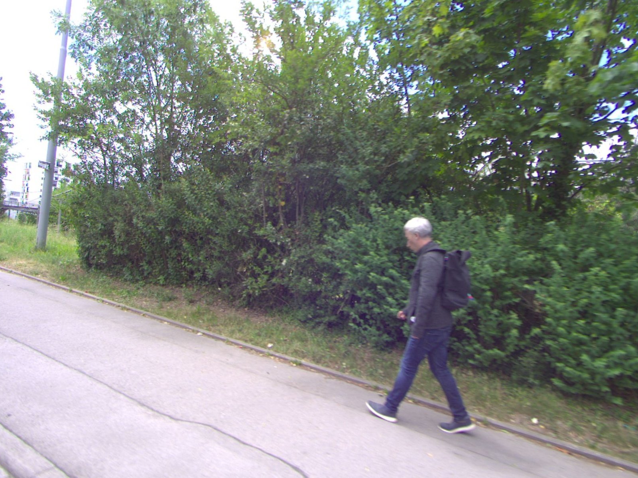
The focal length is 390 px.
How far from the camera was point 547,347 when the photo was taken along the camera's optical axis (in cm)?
458

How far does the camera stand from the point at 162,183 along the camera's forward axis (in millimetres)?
7840

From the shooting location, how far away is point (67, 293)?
281 inches

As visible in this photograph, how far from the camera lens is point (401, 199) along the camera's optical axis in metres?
5.99

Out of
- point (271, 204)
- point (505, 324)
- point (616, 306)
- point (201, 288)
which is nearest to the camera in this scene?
point (616, 306)

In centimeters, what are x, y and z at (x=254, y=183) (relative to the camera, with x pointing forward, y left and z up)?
(660, 109, 89)

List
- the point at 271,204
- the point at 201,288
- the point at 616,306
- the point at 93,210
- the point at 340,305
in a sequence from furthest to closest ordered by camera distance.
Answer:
the point at 93,210 > the point at 201,288 > the point at 271,204 > the point at 340,305 > the point at 616,306

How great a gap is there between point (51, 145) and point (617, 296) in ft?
42.8

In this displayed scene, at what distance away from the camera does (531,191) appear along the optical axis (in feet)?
19.7

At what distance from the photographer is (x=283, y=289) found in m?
6.80

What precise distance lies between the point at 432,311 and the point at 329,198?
449cm

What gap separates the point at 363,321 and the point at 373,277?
58.4 inches

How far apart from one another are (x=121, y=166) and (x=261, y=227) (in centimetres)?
423

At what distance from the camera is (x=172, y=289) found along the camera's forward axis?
7921 millimetres

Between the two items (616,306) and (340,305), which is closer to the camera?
(616,306)

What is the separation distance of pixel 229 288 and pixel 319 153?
2.78 meters

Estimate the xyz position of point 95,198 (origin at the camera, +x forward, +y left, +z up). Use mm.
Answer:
(9104, 5275, 916)

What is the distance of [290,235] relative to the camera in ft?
21.3

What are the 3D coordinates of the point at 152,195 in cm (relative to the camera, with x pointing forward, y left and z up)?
(815, 350, 87)

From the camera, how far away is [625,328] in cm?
443

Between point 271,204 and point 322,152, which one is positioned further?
point 271,204

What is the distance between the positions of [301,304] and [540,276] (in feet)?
10.8

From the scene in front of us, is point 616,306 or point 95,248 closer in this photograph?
point 616,306
